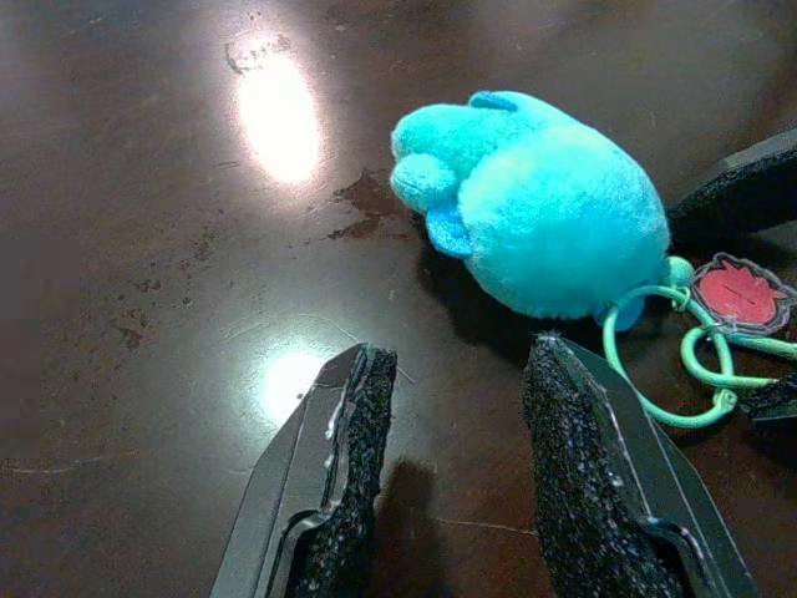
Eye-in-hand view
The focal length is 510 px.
Q: To put the plush on the opposite side of the pink tag at 742,295 in the camera's view, should it be moved left or right?
A: right
Q: Suppose the pink tag at 742,295 got nudged directly toward the plush. Would it move to the right or left in the image?
A: left
Q: Zoomed in at the bottom of this image and scrolling up, which of the pink tag at 742,295 or the plush comes into view first?
A: the pink tag
